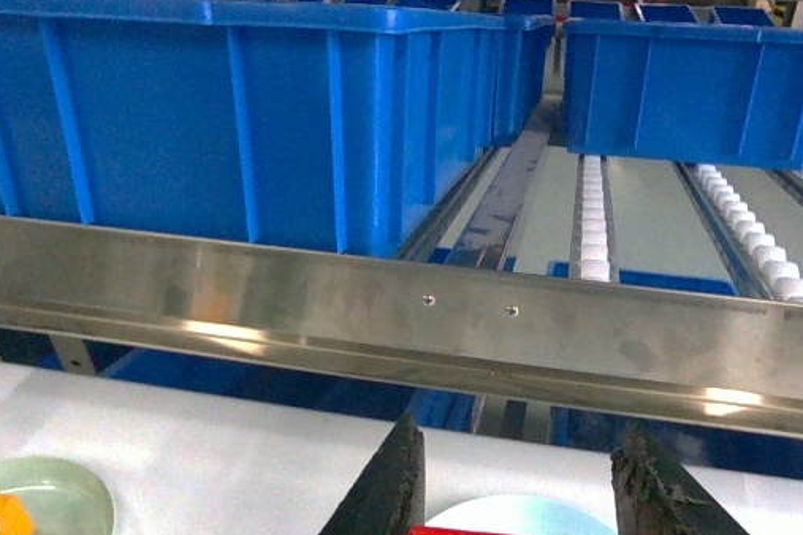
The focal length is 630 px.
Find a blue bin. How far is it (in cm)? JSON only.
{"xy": [125, 113], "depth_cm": 42.3}
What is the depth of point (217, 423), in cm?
53.9
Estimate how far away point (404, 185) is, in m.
0.439
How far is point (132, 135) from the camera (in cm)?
42.9
